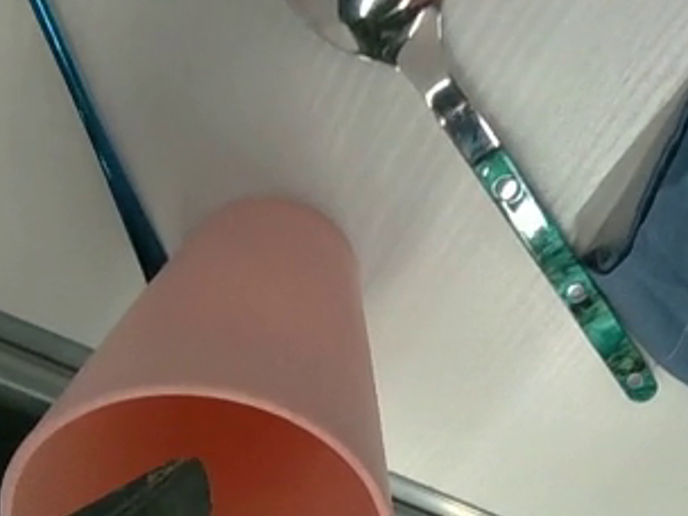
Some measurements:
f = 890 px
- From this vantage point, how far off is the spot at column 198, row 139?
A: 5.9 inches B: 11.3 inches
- B
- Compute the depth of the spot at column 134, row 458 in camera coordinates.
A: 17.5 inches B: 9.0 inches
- B
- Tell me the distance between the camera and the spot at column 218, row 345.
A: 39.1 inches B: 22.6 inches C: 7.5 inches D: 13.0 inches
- C
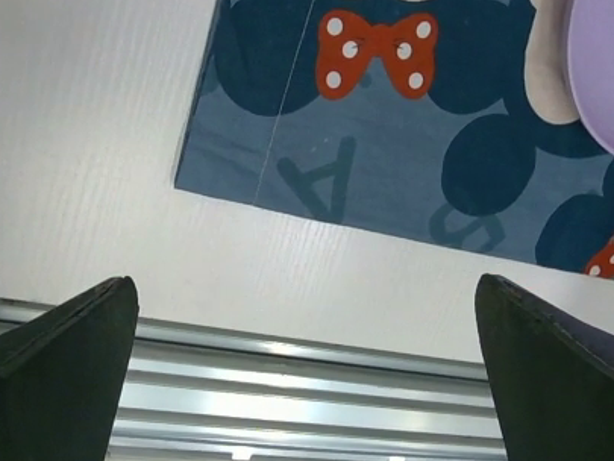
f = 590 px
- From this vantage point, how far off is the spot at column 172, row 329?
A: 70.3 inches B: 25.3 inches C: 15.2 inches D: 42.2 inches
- C
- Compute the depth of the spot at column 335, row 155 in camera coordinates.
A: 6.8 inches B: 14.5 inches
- B
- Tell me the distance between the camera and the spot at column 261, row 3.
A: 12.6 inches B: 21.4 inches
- A
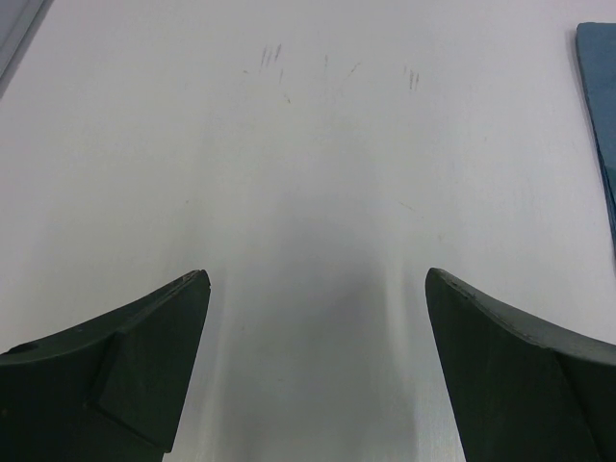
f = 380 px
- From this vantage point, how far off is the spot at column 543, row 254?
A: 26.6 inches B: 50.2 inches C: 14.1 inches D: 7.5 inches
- D
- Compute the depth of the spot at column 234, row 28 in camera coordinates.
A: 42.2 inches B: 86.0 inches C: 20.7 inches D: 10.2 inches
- D
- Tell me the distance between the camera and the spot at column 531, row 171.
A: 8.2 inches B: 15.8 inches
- A
